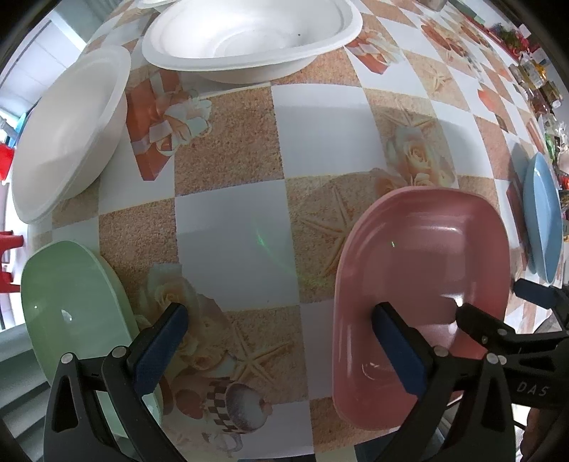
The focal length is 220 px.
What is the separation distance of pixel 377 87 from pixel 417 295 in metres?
0.144

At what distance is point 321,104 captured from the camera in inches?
4.56

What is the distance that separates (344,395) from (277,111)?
0.175 meters

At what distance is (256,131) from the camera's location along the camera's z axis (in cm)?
11.6

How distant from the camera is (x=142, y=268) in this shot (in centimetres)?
11.5

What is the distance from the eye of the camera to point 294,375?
0.114 metres

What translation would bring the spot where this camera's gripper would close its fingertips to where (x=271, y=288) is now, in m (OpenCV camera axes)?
(-0.004, -0.010, -0.016)

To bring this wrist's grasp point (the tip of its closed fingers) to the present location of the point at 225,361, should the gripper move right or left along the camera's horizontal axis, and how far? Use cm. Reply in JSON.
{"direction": "left", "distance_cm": 3.2}

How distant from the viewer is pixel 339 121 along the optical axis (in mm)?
115

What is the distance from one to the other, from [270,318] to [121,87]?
153 mm

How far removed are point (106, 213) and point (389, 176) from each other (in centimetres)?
18.6

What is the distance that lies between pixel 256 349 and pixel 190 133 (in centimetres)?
13.5

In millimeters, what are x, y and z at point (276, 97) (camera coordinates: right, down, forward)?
(-2, -90, 116)

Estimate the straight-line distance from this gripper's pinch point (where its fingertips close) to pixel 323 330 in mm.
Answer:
33

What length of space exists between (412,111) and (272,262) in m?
0.146

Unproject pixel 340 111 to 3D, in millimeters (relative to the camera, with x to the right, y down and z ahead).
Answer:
(38, -81, 116)

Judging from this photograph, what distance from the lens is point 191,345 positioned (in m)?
0.114

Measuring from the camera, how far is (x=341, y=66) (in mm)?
117

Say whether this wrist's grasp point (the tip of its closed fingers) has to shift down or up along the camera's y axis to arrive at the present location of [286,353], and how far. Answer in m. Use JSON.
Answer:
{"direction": "down", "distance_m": 0.029}

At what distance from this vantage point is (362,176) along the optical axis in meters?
0.116

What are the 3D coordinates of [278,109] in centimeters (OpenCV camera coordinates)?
(-0.1, -8.0, 11.6)

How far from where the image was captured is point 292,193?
0.115 meters
